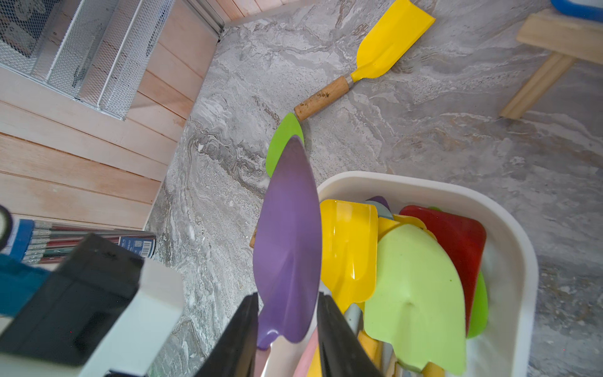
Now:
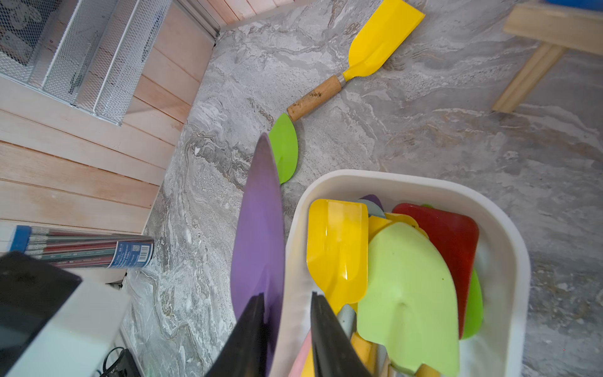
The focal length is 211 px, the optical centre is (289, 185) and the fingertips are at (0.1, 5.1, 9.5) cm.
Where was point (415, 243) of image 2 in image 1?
[423, 244]
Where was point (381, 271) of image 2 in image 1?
[389, 271]
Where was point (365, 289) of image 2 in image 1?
[372, 289]
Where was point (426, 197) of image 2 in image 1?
[435, 200]
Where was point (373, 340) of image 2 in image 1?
[379, 338]
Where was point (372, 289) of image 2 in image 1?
[379, 289]
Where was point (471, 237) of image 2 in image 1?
[479, 240]
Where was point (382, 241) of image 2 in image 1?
[389, 242]
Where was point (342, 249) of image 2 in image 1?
[350, 249]
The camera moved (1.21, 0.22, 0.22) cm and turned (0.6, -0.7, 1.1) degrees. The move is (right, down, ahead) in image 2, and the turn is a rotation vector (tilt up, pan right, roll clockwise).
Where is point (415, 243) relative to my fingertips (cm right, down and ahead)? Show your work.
Same point in image 1: (423, 244)
Lens distortion: small
Corrected for the turn = (423, 244) rotated by (-0.6, 0.7, -1.1) degrees = (428, 244)
Shift in x = 428 - 415 = 13 px
Pixels from centre = 428 - 289 = 139 px
Depth = (focal length * move right - pixels from centre * move ahead) / shift = (211 * 1.21 - 139 * 0.22) / 13 = (255.31 - 30.58) / 13 = 224.73 / 13 = 17.3 cm
Right of the camera: about 10.4 cm
Down from the camera: about 4.4 cm
Offset = (right, down, depth) - fingertips = (10.4, 4.4, 17.3) - (0.1, 5.1, 9.5) = (10.3, -0.7, 7.8) cm
If I closed now, would that point be between the fingertips? no
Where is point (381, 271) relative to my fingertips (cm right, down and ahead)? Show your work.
Same point in image 1: (389, 271)
Lens distortion: small
Corrected for the turn = (389, 271) rotated by (-0.6, 0.7, -1.1) degrees = (394, 272)
Shift in x = 394 - 381 = 13 px
Pixels from centre = 394 - 289 = 105 px
Depth = (focal length * move right - pixels from centre * move ahead) / shift = (211 * 1.21 - 105 * 0.22) / 13 = (255.31 - 23.1) / 13 = 232.21 / 13 = 17.9 cm
Right of the camera: about 7.8 cm
Down from the camera: about 6.7 cm
Offset = (right, down, depth) - fingertips = (7.8, 6.7, 17.9) - (0.1, 5.1, 9.5) = (7.7, 1.6, 8.4) cm
If I closed now, would that point be between the fingertips? no
